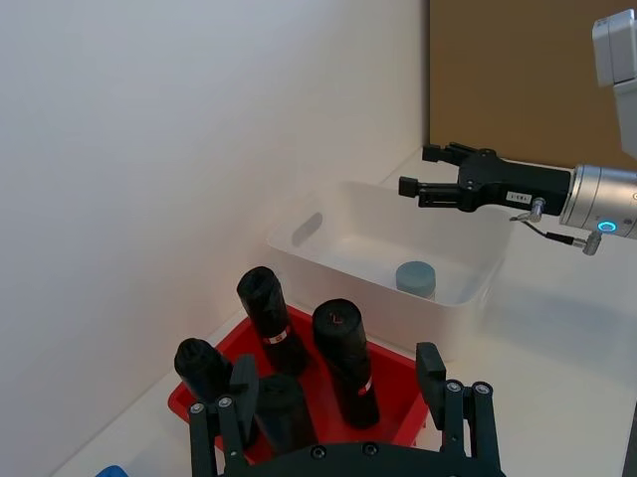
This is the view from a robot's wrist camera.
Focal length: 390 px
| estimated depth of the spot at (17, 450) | 0.410 meters. |
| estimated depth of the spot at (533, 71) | 0.763 meters. |
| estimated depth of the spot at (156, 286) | 0.492 meters. |
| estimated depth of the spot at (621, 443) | 0.389 meters. |
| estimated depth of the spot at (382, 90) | 0.782 meters. |
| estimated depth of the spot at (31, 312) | 0.387 meters. |
